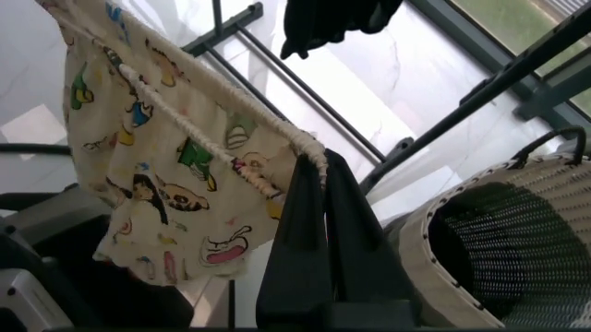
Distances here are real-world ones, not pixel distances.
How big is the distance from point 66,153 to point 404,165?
101.7 cm

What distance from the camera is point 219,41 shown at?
1023 millimetres

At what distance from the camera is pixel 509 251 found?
81.0 centimetres

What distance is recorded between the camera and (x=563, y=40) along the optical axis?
0.392 m

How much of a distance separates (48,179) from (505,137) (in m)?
1.484

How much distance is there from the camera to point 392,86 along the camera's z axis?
1.092 metres

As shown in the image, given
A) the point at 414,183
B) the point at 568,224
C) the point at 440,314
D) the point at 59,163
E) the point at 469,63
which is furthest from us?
the point at 469,63

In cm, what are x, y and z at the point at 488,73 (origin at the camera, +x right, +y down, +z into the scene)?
(77.5, -36.8, 118.3)

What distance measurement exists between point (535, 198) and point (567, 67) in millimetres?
702

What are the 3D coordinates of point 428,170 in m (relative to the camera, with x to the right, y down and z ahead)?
(0.456, 0.014, 1.011)

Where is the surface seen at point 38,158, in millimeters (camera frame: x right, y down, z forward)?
(-696, -21, 808)

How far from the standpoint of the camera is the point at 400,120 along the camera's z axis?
1.052m

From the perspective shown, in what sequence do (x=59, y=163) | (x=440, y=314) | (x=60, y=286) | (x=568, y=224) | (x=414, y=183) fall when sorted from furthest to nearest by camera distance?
(x=414, y=183) > (x=59, y=163) > (x=568, y=224) > (x=440, y=314) > (x=60, y=286)

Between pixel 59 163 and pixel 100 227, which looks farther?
pixel 59 163

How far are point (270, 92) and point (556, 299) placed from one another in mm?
927

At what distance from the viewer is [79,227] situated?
55.2 centimetres

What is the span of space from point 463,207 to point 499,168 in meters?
0.335

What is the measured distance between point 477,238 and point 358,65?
2.264ft

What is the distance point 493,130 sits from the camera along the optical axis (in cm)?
110.7

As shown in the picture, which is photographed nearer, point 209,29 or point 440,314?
point 440,314

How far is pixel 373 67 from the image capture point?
3.621 feet

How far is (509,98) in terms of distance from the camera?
3.821ft

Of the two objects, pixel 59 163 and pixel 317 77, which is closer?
pixel 59 163
